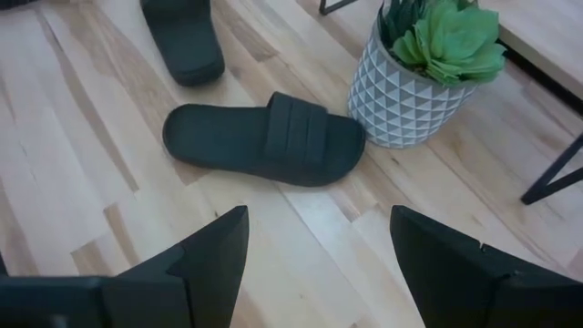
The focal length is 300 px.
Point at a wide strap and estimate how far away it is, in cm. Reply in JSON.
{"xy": [298, 117], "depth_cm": 33.2}
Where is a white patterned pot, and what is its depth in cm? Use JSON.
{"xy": [402, 105], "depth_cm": 31.4}
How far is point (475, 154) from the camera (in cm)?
40.0
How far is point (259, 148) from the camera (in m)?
0.337
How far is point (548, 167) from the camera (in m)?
0.402
